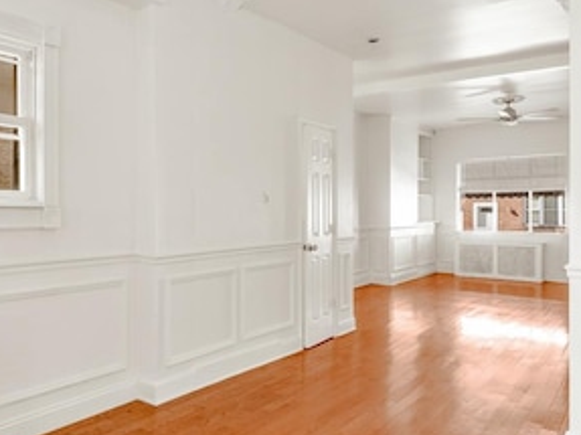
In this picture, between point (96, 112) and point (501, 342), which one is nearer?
point (96, 112)

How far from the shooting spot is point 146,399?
143 inches

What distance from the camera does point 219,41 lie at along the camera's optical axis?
14.3 ft

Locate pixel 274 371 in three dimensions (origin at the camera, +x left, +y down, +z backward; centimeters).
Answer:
(18, 127, -459)

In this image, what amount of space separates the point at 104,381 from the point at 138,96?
1.97 metres

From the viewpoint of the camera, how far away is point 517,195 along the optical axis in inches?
447

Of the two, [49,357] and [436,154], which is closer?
[49,357]

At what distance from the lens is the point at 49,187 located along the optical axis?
119 inches

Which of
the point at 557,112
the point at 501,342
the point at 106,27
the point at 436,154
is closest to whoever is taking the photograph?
the point at 106,27

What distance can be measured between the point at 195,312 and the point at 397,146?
284 inches

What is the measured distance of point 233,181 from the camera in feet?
14.8

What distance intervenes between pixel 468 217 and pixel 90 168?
958 centimetres

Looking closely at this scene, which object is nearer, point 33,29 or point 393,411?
point 33,29

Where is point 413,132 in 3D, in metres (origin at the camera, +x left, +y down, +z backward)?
(-2.11, -1.58, -11.24)

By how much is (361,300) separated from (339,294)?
2.46 metres

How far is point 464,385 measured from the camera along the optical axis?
4.49 metres

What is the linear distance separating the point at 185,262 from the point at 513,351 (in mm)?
3312

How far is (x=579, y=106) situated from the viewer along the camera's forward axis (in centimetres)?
326

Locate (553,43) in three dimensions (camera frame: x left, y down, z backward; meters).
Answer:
(-2.63, -1.83, -6.75)

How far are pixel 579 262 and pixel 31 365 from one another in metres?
3.01

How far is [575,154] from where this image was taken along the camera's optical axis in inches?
131

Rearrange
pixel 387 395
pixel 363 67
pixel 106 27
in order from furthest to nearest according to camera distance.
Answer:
pixel 363 67 → pixel 387 395 → pixel 106 27

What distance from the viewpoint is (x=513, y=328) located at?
21.8 ft
